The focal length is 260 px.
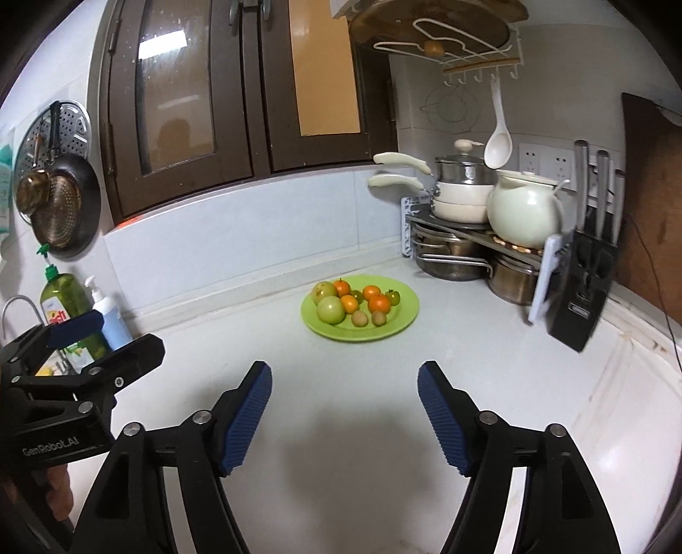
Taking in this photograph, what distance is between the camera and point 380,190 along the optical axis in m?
0.620

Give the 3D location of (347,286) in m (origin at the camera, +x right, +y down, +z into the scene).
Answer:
(0.005, -0.015, 0.527)

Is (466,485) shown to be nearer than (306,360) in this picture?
Yes

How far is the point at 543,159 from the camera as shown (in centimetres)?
41.1

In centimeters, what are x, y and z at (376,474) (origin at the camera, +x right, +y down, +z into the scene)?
(3.3, 19.1, 22.9)

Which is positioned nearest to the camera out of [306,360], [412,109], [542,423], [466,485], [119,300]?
[466,485]

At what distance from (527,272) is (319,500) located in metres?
0.497

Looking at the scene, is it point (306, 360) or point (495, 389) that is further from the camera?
point (306, 360)

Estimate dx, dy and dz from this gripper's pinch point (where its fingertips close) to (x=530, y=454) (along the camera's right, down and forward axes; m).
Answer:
(0.060, 0.017, -0.071)

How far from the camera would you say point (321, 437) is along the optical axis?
277 mm

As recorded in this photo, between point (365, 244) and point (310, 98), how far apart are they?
1.349ft

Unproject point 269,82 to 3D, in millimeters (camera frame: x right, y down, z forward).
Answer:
(-175, -488, 445)

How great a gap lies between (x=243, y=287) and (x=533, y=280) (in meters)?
0.613

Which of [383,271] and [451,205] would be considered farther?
[383,271]

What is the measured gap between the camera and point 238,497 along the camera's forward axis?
0.204 meters

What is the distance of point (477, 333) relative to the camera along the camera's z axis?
0.410m

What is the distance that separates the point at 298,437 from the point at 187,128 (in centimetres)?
64.5

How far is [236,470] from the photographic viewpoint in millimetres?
235

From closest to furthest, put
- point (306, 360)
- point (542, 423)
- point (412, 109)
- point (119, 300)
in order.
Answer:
point (542, 423), point (306, 360), point (119, 300), point (412, 109)

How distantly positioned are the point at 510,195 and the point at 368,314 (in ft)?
1.112

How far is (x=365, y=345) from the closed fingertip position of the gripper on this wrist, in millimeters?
294

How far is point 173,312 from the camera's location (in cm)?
50.4

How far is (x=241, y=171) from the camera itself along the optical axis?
20.56 inches

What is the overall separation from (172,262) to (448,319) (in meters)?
0.571

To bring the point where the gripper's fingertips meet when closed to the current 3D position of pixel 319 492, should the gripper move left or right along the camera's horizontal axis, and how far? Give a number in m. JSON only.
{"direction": "left", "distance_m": 0.028}

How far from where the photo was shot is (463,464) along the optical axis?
2.45 inches

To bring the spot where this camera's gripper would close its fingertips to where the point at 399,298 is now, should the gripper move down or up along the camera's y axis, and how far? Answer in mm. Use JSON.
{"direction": "up", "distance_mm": 27}
